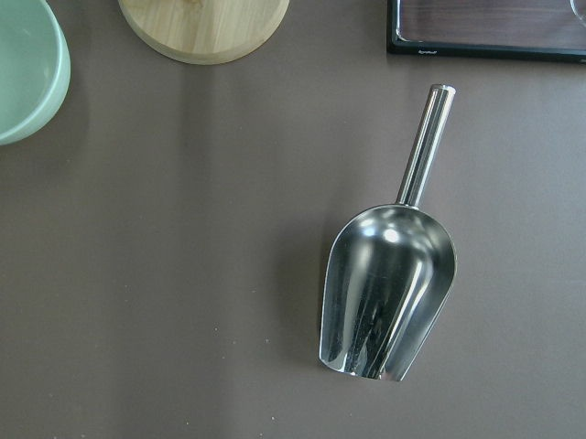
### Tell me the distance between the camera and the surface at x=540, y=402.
36.4 cm.

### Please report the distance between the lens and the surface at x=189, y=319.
35.4 cm.

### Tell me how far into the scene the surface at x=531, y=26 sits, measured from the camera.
37.5 cm.

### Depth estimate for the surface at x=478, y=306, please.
36.6 cm.

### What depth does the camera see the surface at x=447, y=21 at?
37.2 cm.

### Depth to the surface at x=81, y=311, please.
35.0 cm.

